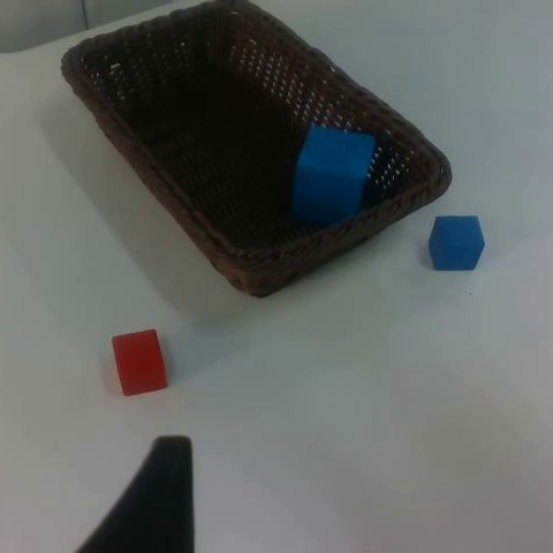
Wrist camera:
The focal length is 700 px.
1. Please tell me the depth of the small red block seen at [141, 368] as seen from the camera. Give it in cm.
43.4 centimeters
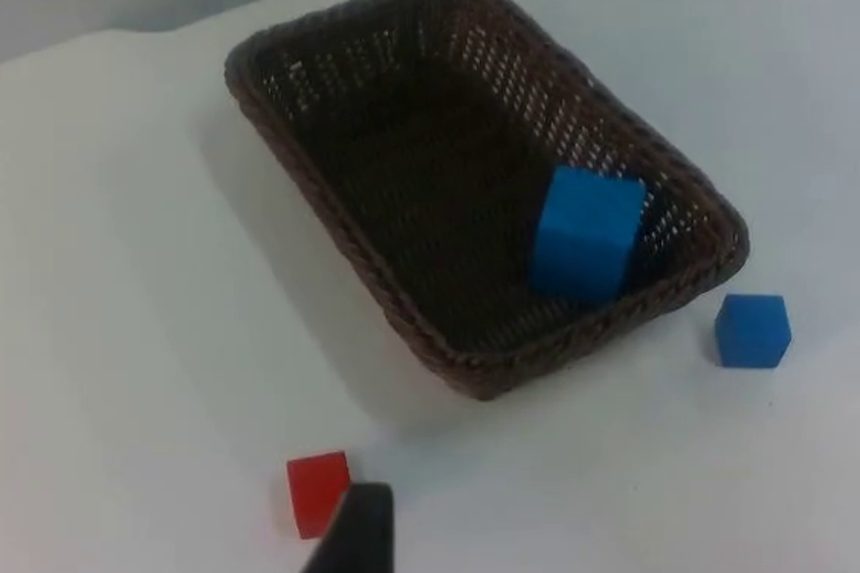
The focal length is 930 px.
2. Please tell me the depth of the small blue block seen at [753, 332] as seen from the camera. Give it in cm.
49.0 centimeters
